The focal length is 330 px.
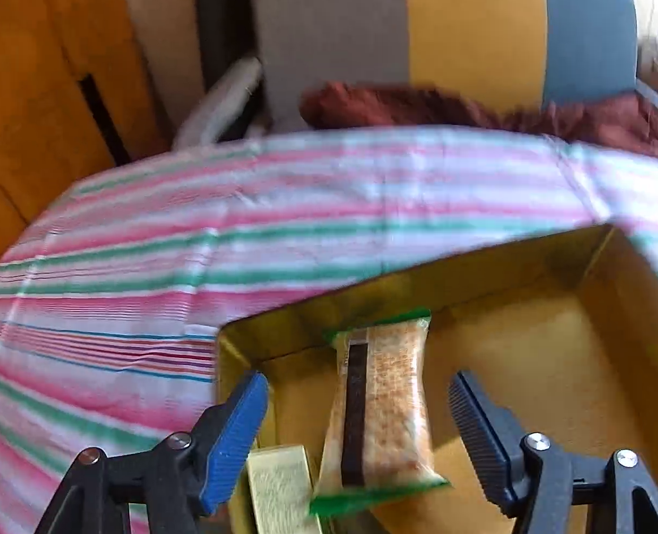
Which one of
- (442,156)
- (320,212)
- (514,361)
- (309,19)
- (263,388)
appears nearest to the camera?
(263,388)

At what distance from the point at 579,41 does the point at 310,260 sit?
0.96m

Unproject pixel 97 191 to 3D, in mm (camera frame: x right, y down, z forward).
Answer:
(-353, -118, 405)

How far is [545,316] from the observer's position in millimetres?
189

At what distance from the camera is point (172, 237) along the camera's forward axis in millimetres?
299

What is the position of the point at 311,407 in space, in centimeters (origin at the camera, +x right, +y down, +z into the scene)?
(-1.1, 8.1, 18.1)

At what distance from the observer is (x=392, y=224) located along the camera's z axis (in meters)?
0.26

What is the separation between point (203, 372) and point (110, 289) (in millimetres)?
152

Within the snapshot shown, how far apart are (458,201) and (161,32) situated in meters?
1.19

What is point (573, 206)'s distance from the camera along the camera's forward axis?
0.25 m

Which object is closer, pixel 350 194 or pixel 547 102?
pixel 350 194

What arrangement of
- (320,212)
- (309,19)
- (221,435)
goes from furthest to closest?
(309,19)
(320,212)
(221,435)

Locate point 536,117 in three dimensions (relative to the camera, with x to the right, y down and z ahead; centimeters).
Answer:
(26.5, -20.2, 34.2)

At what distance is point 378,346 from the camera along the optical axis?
0.546 feet

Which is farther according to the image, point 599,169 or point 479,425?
point 599,169

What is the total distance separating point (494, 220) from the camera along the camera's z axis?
0.815ft

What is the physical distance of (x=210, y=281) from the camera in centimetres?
25.4

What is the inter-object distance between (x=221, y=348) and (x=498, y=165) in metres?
0.30

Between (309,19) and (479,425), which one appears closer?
(479,425)

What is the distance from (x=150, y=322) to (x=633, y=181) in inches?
21.02

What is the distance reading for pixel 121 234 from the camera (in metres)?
0.32

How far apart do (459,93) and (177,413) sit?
87.7 centimetres

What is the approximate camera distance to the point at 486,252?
0.17 metres
